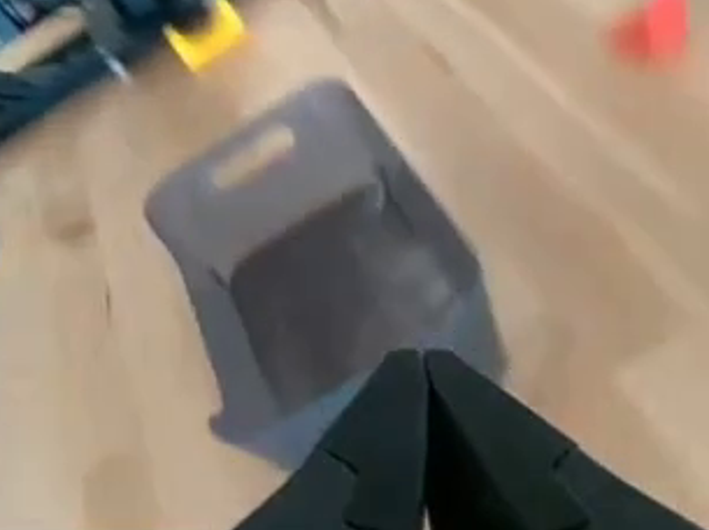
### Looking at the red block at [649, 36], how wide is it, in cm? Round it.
4 cm

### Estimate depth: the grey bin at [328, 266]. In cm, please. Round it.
46 cm

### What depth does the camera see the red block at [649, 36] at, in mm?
445 mm

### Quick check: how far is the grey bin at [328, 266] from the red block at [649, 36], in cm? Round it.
24 cm

